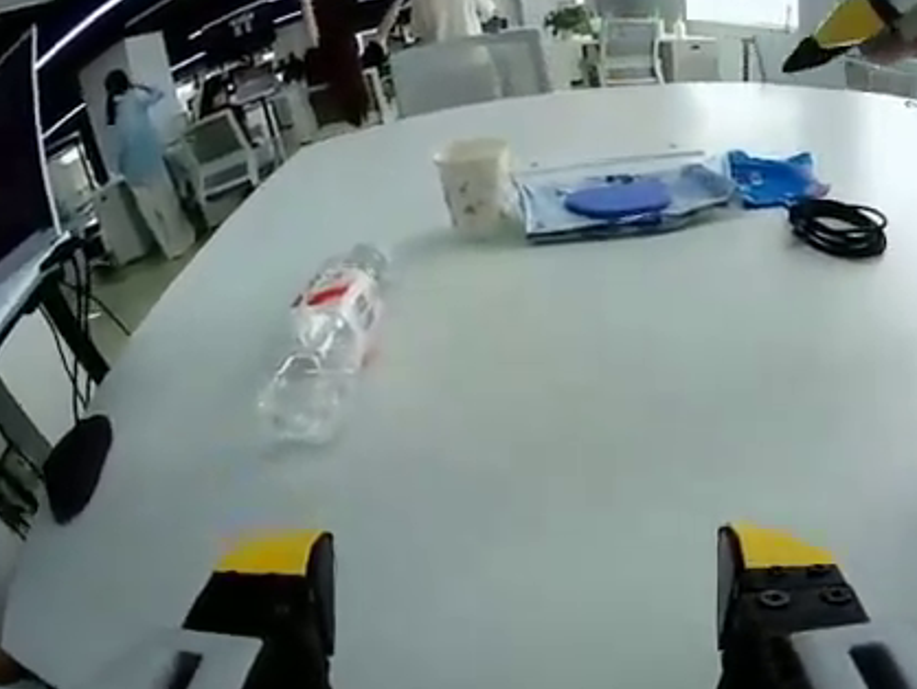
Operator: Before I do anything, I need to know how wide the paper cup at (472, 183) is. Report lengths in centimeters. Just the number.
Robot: 6
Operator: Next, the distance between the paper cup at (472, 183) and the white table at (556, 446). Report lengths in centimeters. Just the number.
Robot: 25
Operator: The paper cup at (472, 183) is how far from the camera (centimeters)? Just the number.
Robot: 38
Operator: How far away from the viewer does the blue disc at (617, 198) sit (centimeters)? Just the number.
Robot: 44
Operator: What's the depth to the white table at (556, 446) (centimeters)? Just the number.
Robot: 23
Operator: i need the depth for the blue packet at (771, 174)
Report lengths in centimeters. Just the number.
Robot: 45
